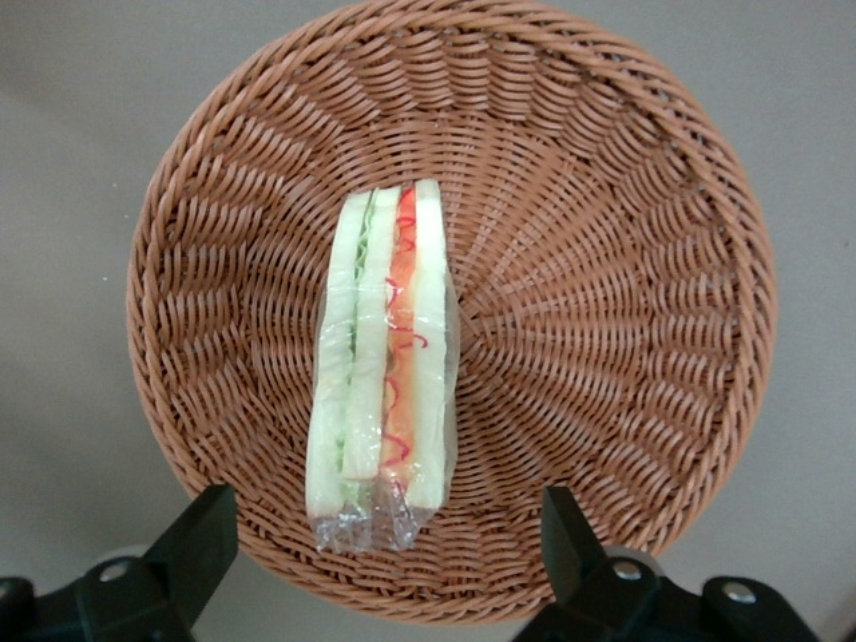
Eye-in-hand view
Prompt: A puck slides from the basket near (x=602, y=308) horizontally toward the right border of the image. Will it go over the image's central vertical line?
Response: no

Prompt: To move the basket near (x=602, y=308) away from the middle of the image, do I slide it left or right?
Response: right

